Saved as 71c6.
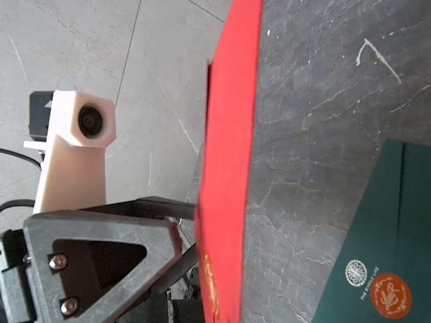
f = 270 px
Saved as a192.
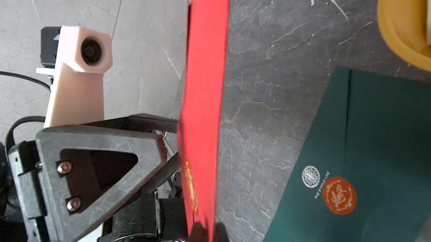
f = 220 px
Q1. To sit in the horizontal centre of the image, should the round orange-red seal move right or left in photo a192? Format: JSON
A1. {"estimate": "left"}

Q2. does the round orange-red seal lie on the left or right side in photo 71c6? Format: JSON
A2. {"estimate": "right"}

